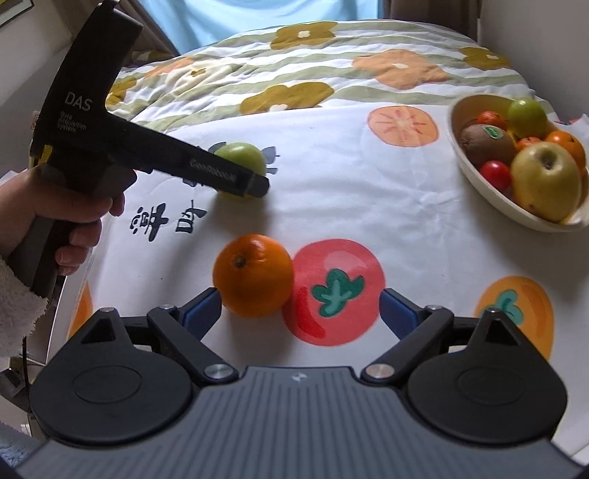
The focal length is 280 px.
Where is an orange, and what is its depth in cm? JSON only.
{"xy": [252, 270], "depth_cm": 16.6}
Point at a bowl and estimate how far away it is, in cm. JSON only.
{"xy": [465, 108], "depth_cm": 24.5}
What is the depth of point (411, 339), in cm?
7.0
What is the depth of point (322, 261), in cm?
20.7
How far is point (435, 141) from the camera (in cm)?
25.6
